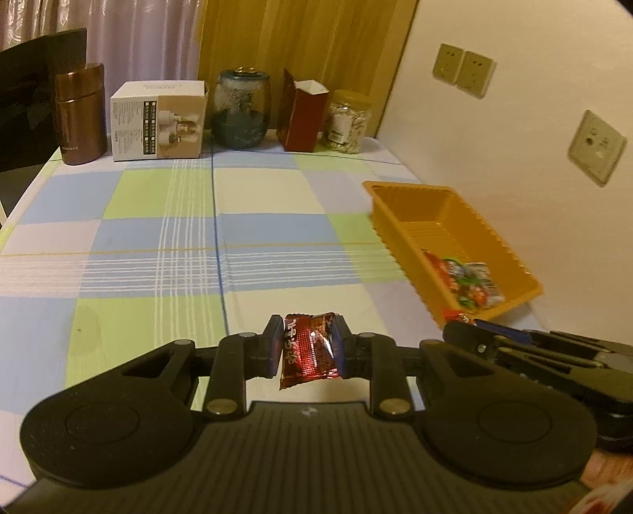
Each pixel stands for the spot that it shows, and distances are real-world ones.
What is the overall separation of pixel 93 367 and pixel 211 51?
2.063ft

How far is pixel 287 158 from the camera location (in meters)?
0.594

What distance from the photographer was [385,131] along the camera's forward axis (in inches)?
30.31

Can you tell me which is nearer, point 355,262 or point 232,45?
point 355,262

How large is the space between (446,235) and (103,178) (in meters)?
0.630

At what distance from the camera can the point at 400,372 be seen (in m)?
0.075

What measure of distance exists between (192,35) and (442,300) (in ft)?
4.765

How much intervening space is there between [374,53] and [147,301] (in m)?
0.738

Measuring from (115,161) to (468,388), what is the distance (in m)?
0.621

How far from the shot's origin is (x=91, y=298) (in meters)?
0.268

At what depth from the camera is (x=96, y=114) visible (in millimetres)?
422

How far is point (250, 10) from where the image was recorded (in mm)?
476

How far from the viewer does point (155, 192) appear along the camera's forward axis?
431 mm

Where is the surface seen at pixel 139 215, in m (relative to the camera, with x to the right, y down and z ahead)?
(-0.248, -0.051, 0.384)

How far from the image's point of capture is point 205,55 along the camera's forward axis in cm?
52.0

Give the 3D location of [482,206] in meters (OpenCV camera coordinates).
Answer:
(0.338, -0.084, 0.497)

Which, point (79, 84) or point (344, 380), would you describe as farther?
point (79, 84)

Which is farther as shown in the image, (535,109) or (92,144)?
(92,144)

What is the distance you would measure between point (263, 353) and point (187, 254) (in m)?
0.290

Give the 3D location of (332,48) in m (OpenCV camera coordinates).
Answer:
(0.059, -0.484, 0.591)

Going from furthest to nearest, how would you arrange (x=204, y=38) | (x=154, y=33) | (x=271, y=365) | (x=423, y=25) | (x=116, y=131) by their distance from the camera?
(x=154, y=33) → (x=423, y=25) → (x=204, y=38) → (x=116, y=131) → (x=271, y=365)

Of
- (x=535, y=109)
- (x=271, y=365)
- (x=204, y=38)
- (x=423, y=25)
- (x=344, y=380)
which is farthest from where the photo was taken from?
(x=423, y=25)

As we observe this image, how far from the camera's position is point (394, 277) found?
395 millimetres
